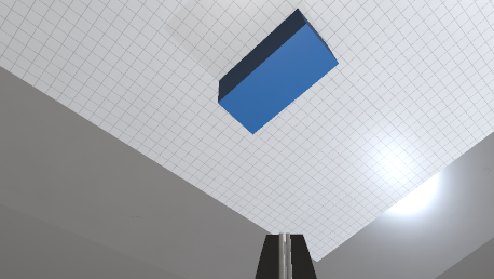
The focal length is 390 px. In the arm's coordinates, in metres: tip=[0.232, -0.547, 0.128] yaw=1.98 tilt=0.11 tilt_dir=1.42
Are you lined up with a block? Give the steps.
Block: at (275, 72)
Spot straight below the gripper: (259, 75)
Offset right in the image ~ 0.013 m
Offset up in the image ~ 0.001 m
Image right, in the arm's axes = (cos(yaw), sin(yaw)) = (cos(1.98), sin(1.98)) = (-0.398, 0.917)
Image up, in the arm's axes = (-sin(yaw), cos(yaw)) = (-0.917, -0.398)
Move = offset right * image right + offset up * image up = 0.013 * (-0.398, 0.917) + 0.001 * (-0.917, -0.398) = (-0.006, 0.012) m
Target = tip + move = (0.232, -0.547) + (-0.006, 0.012) = (0.226, -0.535) m
Distance to move = sqrt((-0.006)**2 + 0.012**2) = 0.013 m
Lined up (within 0.02 m)? 0.013 < 0.02, so yes
